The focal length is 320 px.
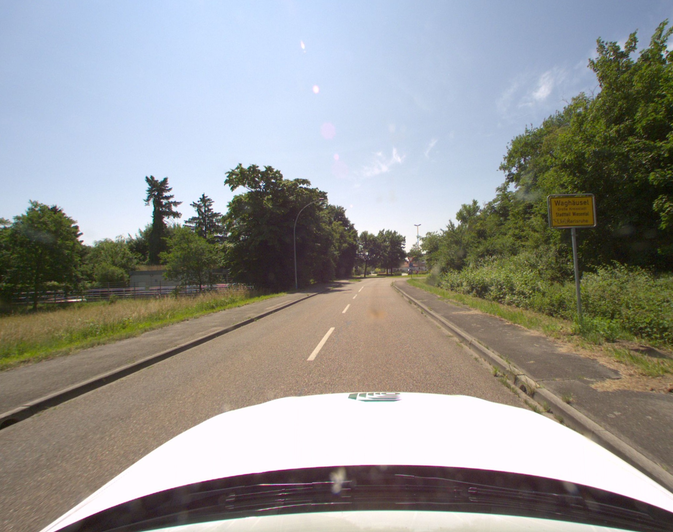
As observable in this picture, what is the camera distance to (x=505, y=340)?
5.75 m

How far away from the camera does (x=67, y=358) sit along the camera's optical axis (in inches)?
256

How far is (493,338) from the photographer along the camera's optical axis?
5987mm

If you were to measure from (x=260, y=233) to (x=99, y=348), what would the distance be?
2424cm

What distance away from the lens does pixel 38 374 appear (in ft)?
18.1

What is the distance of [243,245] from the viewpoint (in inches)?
1191

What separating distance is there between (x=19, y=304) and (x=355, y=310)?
1592 inches

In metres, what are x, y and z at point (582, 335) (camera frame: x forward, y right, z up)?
(5.29, 4.46, -1.24)

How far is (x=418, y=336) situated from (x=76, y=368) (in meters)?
6.35

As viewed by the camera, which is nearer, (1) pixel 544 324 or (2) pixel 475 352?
(2) pixel 475 352

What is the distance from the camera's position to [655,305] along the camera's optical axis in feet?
23.1

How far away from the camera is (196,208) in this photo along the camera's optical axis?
6092cm

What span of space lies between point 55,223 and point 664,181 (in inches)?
1828

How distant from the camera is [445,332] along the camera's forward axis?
7433 millimetres

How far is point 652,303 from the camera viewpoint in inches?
291

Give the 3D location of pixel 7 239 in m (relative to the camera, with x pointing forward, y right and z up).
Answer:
(36.18, -33.02, 2.59)

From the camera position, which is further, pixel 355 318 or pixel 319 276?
pixel 319 276

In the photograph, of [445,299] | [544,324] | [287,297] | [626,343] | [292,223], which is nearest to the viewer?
[626,343]

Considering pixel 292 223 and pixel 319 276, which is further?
pixel 319 276

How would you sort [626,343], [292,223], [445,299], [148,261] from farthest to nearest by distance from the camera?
[148,261], [292,223], [445,299], [626,343]

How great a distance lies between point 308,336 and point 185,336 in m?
3.18

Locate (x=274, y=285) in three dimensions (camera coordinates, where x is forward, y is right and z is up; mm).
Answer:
(30482, -5627, -1829)

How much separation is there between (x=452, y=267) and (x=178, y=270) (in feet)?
87.6
